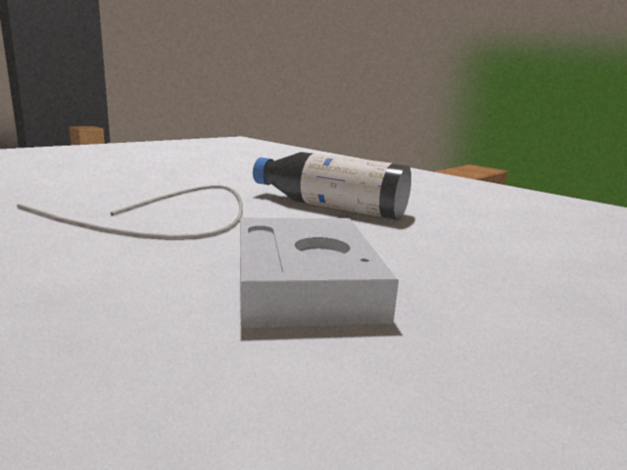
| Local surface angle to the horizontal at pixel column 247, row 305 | 90 deg |
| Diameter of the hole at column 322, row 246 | 4 cm |
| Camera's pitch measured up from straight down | 72 deg |
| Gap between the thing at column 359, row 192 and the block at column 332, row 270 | 9 cm |
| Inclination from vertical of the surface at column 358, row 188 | 7 deg |
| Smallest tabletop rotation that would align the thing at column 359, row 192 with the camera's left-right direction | 27 deg |
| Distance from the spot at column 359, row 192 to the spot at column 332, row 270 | 20 cm |
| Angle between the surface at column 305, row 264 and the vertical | 90 deg |
